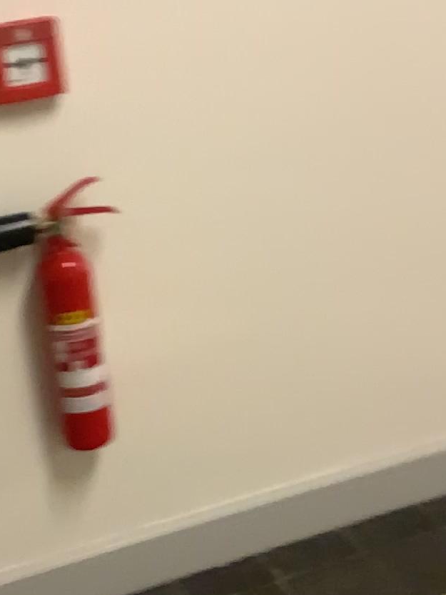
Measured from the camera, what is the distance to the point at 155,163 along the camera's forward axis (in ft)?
7.19

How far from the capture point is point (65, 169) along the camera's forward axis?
6.97ft

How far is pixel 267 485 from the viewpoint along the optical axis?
2.51 m

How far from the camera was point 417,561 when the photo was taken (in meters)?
2.46

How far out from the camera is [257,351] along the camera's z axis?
2.41 meters

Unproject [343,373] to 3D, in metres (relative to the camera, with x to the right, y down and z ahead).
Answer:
(0.26, 0.16, 2.51)

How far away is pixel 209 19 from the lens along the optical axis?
2148 millimetres

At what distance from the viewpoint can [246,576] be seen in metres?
2.45

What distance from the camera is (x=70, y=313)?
6.98 ft

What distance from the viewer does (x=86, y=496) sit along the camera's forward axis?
235 cm

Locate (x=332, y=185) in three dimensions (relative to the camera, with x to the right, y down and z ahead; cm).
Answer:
(22, -23, 236)
